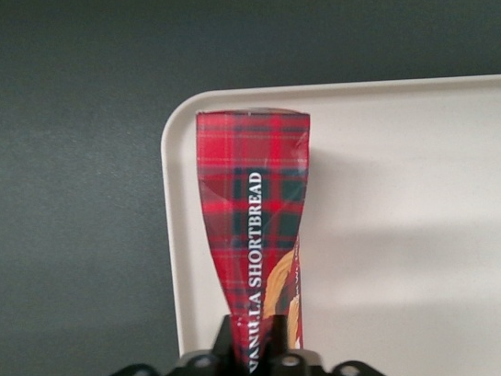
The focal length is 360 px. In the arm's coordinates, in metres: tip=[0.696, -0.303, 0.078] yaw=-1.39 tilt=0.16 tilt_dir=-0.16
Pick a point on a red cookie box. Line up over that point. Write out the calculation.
Red cookie box: at (252, 258)
Spot straight below the gripper: (251, 330)
Gap right in the picture: about 0.001 m
Gap up in the picture: about 0.038 m
Picture right, in the arm's axes = (cos(yaw), sin(yaw)) = (cos(-1.39), sin(-1.39)) = (0.180, -0.984)
Picture up, in the arm's axes = (-sin(yaw), cos(yaw)) = (0.984, 0.180)
Move = gap right * picture right + gap up * picture up = 0.001 * (0.180, -0.984) + 0.038 * (0.984, 0.180) = (0.038, 0.006) m
Goal = tip + move = (0.696, -0.303) + (0.038, 0.006) = (0.734, -0.297) m
Length of the move = sqrt(0.038^2 + 0.006^2) = 0.038 m
Lined up before moving (within 0.02 m)? 0.038 >= 0.02, so no
